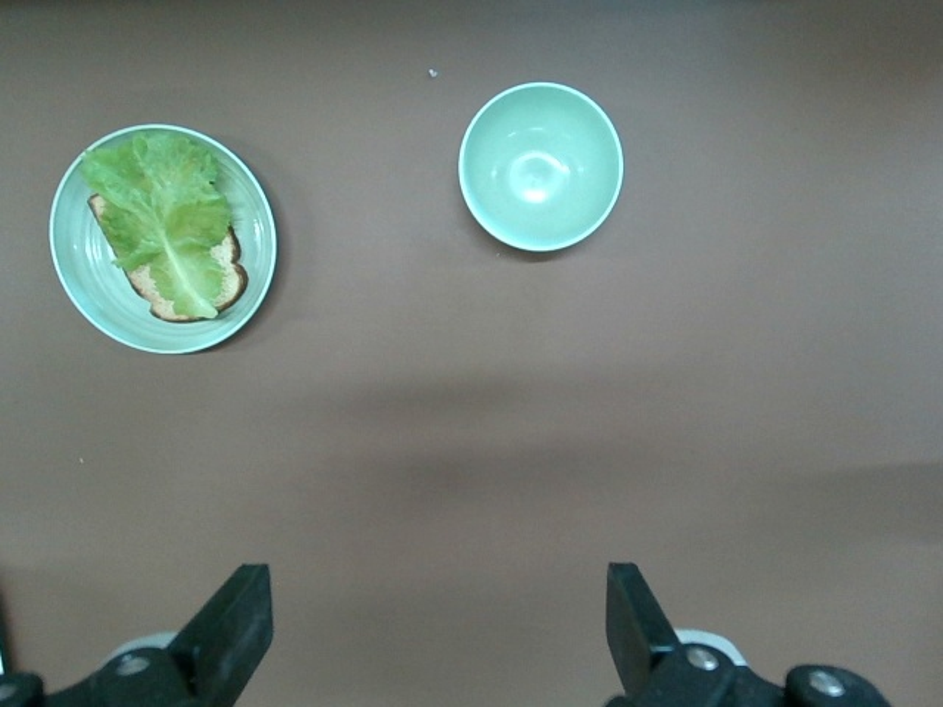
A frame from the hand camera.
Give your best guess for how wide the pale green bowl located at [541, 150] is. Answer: 5.3 in.
